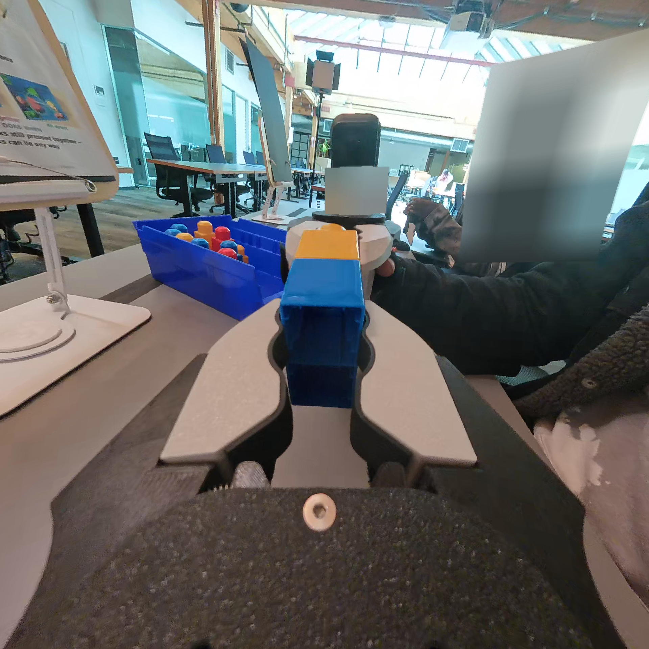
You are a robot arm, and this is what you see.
Which is the more faraway one, the point at 263,67 or the point at 189,407? Reply in plain English.

My answer is the point at 263,67.

How far off is the point at 610,503 from whoever took this picture? Reply in plain English.

It's about 23.7cm away.

What's the camera's distance to the point at 85,275? Reply in plain English.

Estimated at 48.4cm.

Tell me the distance from the viewpoint to the point at 632,237. Reply in plain English.

30.1cm from the camera.

how far behind the point at 309,426, depth-wise, is the point at 408,212? Reply in plain English.

Around 102.6cm deeper.

